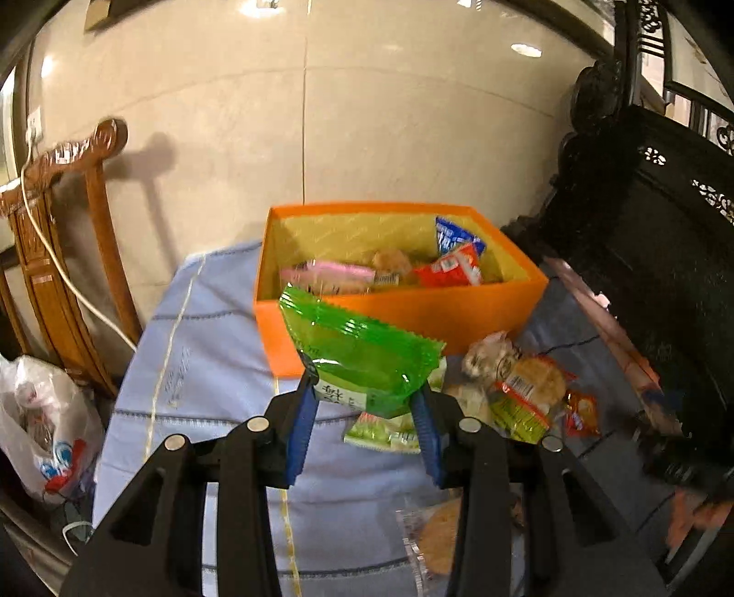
Of the point at column 267, row 248 and the point at column 421, row 250, the camera is closer to the point at column 267, row 248.
From the lens, the point at column 535, row 273 is about 317 mm away.
Measured from the camera, the point at column 184, row 408 is 263 mm away.
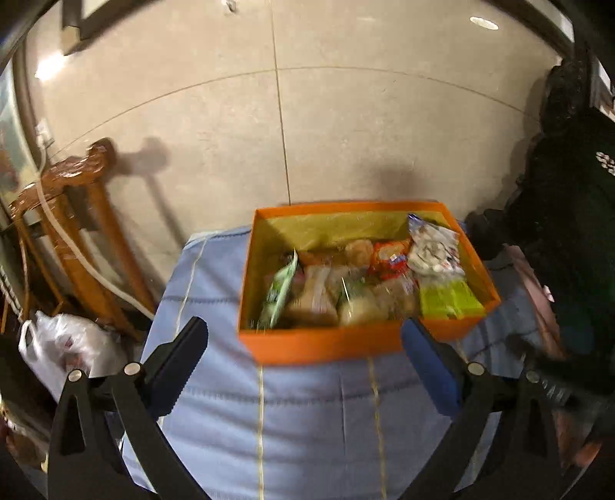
Of the point at column 205, row 219 and the point at column 208, row 97, the camera is closer to the point at column 208, row 97.
From the lens, the point at column 321, row 68 is about 275 mm away.
Measured from the camera, the point at column 416, row 221 is 371 mm away.
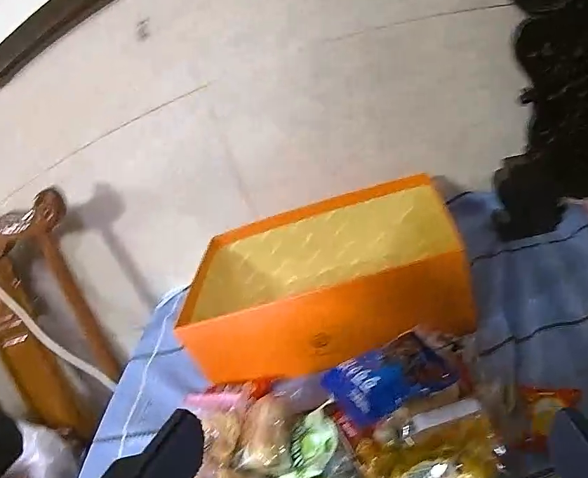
Of the point at column 345, row 309 and the point at column 290, row 182, the camera is closer to the point at column 345, row 309.
From the lens, the point at column 297, row 177 is about 676 mm away.
Measured from the camera, the point at column 135, row 385 is 610 mm away.
